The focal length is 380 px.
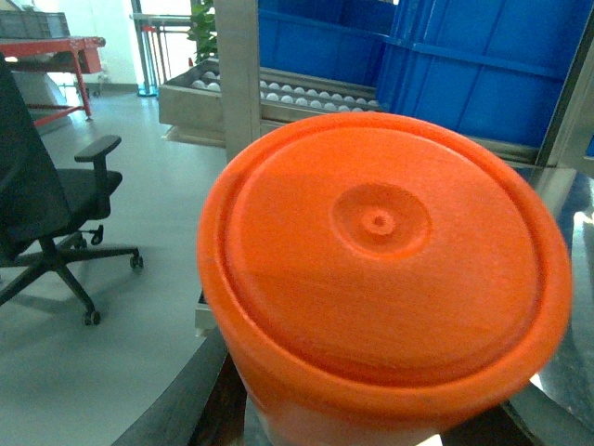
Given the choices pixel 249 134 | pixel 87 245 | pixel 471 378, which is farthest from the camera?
pixel 87 245

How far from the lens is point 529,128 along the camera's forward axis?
0.774 meters

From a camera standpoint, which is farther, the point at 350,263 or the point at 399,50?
the point at 399,50

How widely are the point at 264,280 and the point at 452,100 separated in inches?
31.77

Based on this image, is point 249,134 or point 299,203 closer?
point 299,203

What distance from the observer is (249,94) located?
64.4 cm

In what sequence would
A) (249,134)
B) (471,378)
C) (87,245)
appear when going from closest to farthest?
1. (471,378)
2. (249,134)
3. (87,245)

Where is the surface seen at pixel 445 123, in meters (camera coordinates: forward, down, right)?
(0.777, -0.225, 0.296)

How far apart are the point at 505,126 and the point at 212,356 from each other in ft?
2.831

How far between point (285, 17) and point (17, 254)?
3.840 ft

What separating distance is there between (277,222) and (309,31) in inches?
46.66

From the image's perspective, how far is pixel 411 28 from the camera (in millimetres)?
746

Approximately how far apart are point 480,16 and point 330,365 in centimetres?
81.5

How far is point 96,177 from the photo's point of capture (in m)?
1.377

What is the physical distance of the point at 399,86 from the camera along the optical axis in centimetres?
78.9

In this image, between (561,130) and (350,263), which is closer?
(350,263)

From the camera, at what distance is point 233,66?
620mm

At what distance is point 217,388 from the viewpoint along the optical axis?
0.070m

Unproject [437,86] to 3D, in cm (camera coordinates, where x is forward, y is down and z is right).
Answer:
(74.3, -28.8, 26.7)

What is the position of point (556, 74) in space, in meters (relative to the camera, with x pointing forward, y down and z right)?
(0.709, -0.299, 0.484)

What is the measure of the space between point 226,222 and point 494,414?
6.1 centimetres

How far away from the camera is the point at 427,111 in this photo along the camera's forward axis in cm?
76.7

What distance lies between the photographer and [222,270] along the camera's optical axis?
6.2 centimetres
